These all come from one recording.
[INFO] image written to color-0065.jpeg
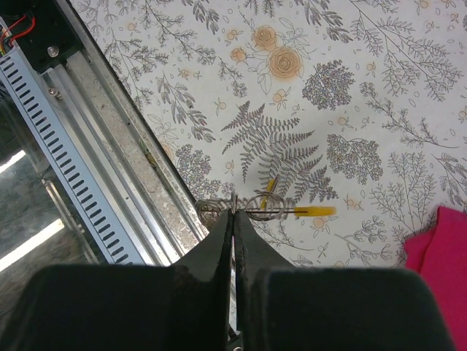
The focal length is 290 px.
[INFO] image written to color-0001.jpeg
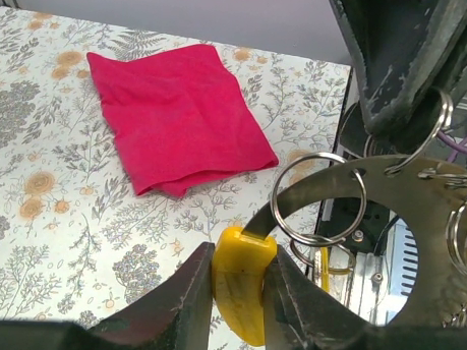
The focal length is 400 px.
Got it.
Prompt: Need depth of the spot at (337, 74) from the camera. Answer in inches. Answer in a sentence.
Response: The estimated depth of the spot at (337, 74) from the camera is 26.5 inches.

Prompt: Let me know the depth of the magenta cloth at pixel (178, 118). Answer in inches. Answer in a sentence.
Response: The depth of the magenta cloth at pixel (178, 118) is 22.3 inches.

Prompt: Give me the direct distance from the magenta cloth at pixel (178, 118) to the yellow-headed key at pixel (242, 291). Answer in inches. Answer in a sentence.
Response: Going straight from the magenta cloth at pixel (178, 118) to the yellow-headed key at pixel (242, 291) covers 18.3 inches.

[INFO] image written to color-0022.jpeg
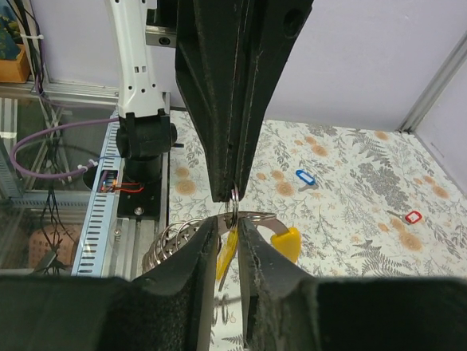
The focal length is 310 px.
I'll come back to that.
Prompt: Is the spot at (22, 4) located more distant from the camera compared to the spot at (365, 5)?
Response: No.

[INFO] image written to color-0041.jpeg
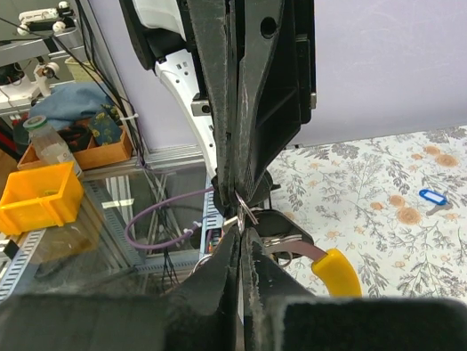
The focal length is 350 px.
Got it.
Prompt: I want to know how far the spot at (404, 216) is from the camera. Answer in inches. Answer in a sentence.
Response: The distance between the lens and the spot at (404, 216) is 23.1 inches.

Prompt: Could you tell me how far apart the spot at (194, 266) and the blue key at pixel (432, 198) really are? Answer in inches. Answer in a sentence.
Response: Measured point to point, the spot at (194, 266) and the blue key at pixel (432, 198) are 17.2 inches apart.

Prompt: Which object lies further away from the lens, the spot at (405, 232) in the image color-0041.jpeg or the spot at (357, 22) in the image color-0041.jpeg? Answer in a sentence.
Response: As for the spot at (405, 232) in the image color-0041.jpeg and the spot at (357, 22) in the image color-0041.jpeg, the farther away is the spot at (357, 22) in the image color-0041.jpeg.

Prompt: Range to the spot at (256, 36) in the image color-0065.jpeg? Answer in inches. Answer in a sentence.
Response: Relative to the camera, the spot at (256, 36) in the image color-0065.jpeg sits at a depth of 13.7 inches.

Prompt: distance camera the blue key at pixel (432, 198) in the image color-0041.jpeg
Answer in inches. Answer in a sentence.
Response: The blue key at pixel (432, 198) in the image color-0041.jpeg lies at roughly 23.9 inches from the camera.

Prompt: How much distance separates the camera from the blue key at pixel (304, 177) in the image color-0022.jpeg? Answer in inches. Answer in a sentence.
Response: The photo places the blue key at pixel (304, 177) in the image color-0022.jpeg at a depth of 26.5 inches.

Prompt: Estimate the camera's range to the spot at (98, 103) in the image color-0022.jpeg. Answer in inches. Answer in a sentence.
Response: The z-distance from the camera to the spot at (98, 103) in the image color-0022.jpeg is 29.2 inches.

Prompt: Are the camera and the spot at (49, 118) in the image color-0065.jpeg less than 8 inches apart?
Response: No.

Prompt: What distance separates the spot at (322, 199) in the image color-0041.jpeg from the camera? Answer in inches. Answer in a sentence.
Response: The spot at (322, 199) in the image color-0041.jpeg has a depth from the camera of 25.8 inches.

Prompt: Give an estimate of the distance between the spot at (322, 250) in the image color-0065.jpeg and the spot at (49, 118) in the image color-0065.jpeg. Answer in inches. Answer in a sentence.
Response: The spot at (49, 118) in the image color-0065.jpeg lies at a distance from the spot at (322, 250) in the image color-0065.jpeg of about 15.1 inches.

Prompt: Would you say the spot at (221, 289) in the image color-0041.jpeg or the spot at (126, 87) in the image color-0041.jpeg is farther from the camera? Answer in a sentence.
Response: Out of the spot at (221, 289) in the image color-0041.jpeg and the spot at (126, 87) in the image color-0041.jpeg, the one further from the camera is the spot at (126, 87) in the image color-0041.jpeg.

